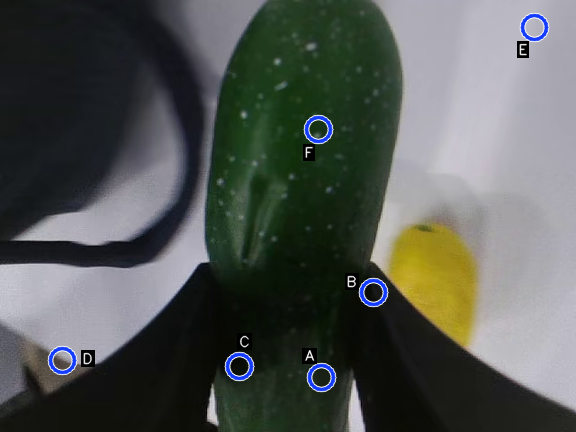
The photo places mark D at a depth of 39.9 centimeters.
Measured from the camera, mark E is 20.3 centimeters away.
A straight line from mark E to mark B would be 17.0 centimeters long.
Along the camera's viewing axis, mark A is 10.7 centimeters out.
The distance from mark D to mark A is 37.4 centimeters.
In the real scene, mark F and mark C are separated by 6.0 centimeters, point to point.
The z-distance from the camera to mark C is 10.6 centimeters.
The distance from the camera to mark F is 8.9 centimeters.
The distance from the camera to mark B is 10.0 centimeters.
